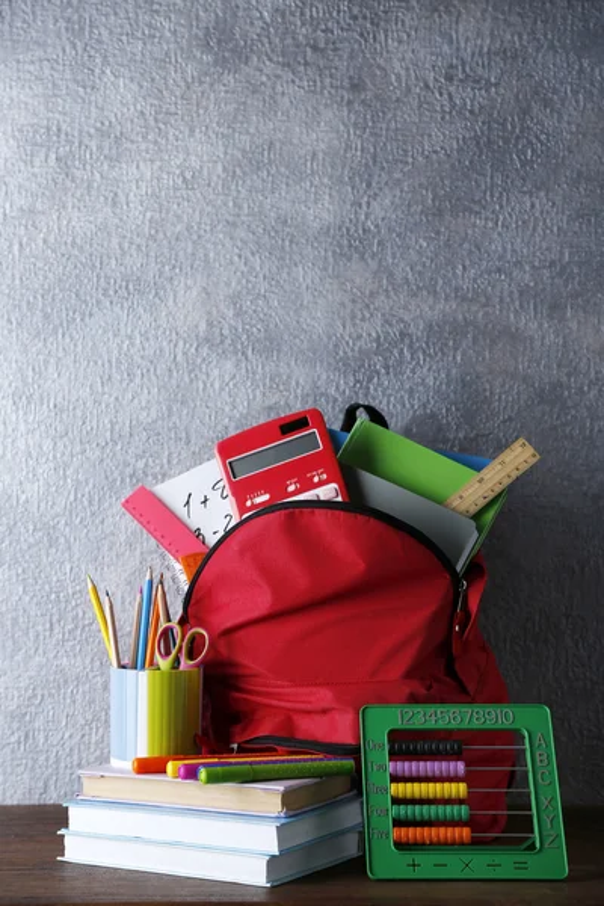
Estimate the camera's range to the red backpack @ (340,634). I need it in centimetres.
143.2
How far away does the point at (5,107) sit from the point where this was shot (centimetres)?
177.0
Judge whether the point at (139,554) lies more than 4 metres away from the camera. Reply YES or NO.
NO.
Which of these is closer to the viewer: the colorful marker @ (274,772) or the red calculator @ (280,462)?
colorful marker
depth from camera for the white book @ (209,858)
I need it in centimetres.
129.5
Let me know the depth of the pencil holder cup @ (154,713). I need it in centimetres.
142.4
